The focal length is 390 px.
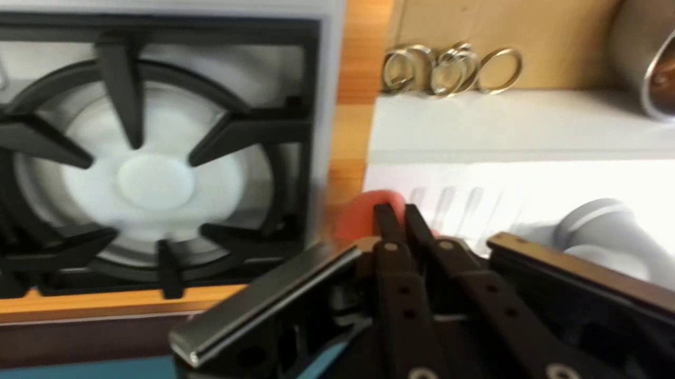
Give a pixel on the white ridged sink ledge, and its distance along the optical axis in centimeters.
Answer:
[517, 183], 22.3 centimeters

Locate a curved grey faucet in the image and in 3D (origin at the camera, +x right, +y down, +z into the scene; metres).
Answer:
(601, 232), at (0.162, 0.026, 0.235)

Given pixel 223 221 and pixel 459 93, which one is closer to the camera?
pixel 223 221

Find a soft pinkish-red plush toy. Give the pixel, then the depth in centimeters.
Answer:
(364, 215), 16.7 centimeters

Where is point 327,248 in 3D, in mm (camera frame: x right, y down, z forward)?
(-3, 19, 125)

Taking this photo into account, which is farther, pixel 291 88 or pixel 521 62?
pixel 521 62

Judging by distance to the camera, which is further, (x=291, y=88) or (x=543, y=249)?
(x=291, y=88)

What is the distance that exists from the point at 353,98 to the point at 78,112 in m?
0.109

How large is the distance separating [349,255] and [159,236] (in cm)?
10.8

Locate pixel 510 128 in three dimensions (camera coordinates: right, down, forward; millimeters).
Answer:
(112, -39, 248)

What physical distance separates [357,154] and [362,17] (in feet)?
0.213

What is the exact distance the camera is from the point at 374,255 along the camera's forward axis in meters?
0.125

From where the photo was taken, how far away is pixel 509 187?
0.224 meters

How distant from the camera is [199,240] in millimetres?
189

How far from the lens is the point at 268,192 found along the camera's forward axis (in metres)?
0.180

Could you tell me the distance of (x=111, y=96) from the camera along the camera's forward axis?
0.441 ft

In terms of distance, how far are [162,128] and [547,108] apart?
0.249 metres

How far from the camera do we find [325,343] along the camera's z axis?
0.379ft

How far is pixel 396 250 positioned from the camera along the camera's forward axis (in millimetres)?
125

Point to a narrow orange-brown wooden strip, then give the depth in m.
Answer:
[352,126], 0.184 m

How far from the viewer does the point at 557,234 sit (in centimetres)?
25.0
